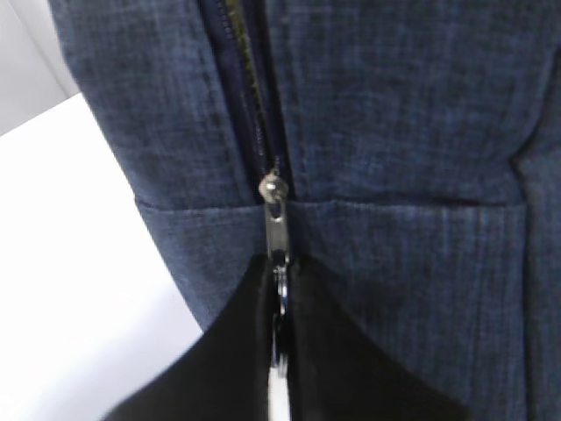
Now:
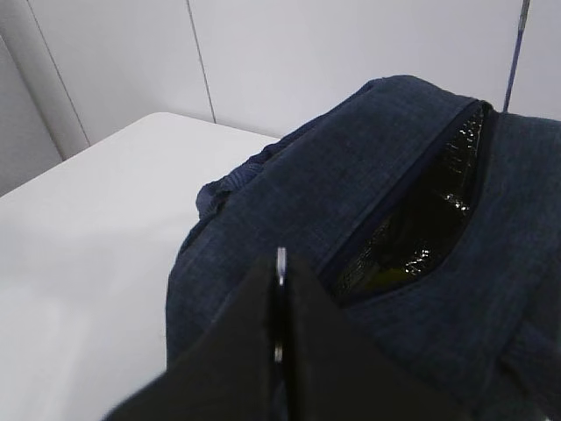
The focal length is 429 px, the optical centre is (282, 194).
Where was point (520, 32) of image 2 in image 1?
out of view
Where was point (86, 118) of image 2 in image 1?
hidden
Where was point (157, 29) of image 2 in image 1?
out of view
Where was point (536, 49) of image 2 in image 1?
out of view
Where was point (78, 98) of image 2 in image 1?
hidden
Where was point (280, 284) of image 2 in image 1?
on the gripper
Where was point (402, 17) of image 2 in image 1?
out of view
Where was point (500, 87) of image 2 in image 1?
out of view
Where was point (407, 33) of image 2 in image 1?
out of view
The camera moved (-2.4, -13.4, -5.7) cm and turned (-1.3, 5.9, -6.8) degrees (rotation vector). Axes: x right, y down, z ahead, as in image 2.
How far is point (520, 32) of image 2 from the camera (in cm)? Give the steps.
In image 1: out of view, so can't triangulate
Depth: about 38.5 cm
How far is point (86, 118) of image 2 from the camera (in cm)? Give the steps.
In image 1: hidden, so can't triangulate
Depth: about 94.8 cm
